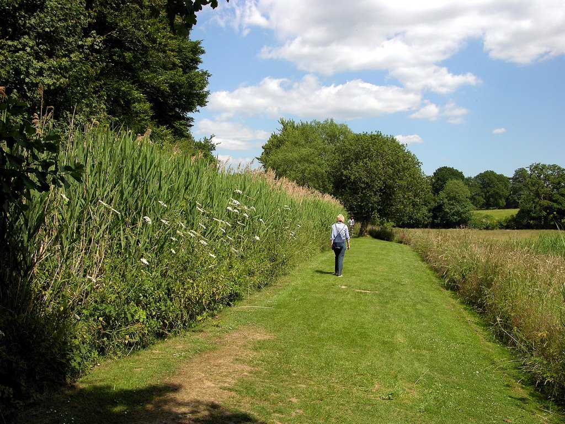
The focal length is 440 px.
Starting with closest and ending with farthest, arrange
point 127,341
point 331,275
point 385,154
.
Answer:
point 127,341
point 331,275
point 385,154

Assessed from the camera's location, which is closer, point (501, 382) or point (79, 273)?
point (79, 273)

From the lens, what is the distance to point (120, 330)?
19.0 feet

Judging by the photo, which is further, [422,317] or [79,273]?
[422,317]

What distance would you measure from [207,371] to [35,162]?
3298 millimetres

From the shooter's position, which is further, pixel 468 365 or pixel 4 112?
pixel 468 365

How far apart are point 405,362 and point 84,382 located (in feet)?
14.6

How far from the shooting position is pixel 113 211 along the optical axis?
589 centimetres

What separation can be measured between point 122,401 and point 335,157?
41.7 m

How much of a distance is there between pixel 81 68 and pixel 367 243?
2202 centimetres

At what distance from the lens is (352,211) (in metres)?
43.3

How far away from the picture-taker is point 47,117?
545 centimetres

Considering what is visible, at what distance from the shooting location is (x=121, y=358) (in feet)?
19.1

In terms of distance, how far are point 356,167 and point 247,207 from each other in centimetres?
3234

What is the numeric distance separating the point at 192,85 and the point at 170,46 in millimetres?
6424

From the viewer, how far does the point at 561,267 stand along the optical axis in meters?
9.99

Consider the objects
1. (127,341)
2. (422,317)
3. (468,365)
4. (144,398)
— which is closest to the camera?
(144,398)

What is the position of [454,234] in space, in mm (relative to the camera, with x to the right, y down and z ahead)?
(8398, 1088, 21547)

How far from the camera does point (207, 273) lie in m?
7.84

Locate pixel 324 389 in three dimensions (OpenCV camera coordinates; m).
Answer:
(0.52, 2.20, 5.49)

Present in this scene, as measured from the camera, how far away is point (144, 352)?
6207 millimetres

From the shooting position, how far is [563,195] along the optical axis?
40.7 meters

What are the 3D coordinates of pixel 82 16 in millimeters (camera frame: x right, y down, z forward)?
(-6658, -6493, 14727)
